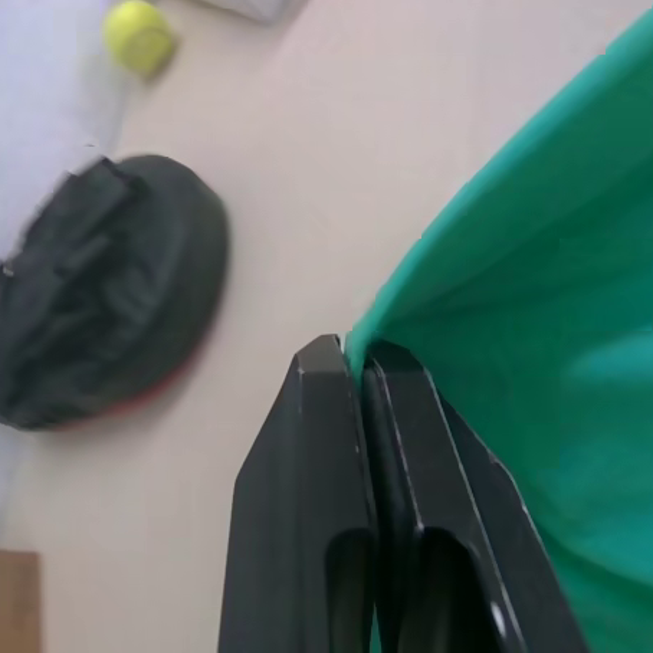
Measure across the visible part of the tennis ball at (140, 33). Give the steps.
Physical size ≈ 7.1 cm
Opposite edges: (113, 61), (162, 13)
Size in the image = sqrt((162 - 113)^2 + (61 - 13)^2) = 69 px
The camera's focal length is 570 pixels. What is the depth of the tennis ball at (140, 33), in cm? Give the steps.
Depth = focal length * physical size / size in the image = 570 * 7.1 / 69 = 58.7 cm
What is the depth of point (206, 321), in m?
0.385
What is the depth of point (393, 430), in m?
0.066
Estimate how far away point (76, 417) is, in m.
0.417
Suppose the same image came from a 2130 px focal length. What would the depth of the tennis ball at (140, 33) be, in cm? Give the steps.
Depth = focal length * physical size / size in the image = 2130 * 7.1 / 69 = 219.2 cm
